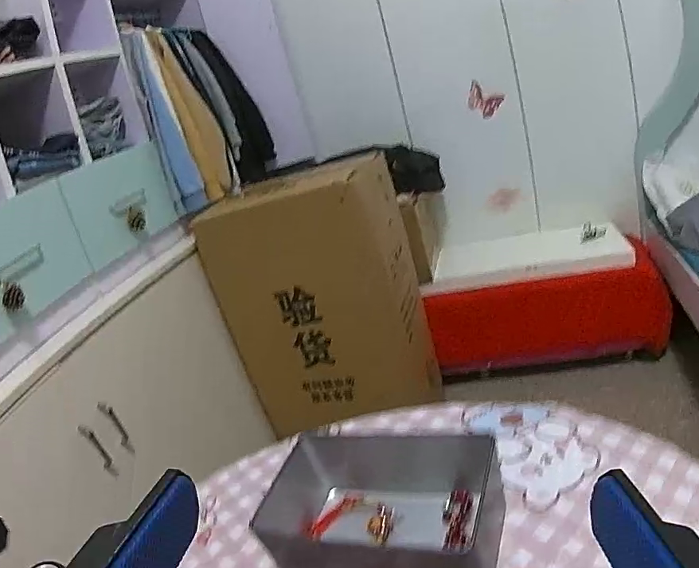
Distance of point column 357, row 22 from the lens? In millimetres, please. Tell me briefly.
Along the camera's viewing axis, point column 357, row 22 is 1519 mm out.
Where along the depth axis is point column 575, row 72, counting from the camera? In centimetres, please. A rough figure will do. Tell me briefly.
The range from the camera to point column 575, row 72 is 140 cm.
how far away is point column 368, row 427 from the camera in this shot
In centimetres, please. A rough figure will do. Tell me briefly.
From where the picture was taken, point column 368, row 427 is about 44 cm away.
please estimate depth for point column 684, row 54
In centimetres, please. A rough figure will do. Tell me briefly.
The distance between the lens and point column 684, row 54 is 123 cm.
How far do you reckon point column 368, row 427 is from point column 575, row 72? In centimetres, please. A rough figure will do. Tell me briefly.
Point column 368, row 427 and point column 575, row 72 sit about 146 cm from each other.
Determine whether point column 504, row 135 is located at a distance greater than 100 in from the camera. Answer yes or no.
No.
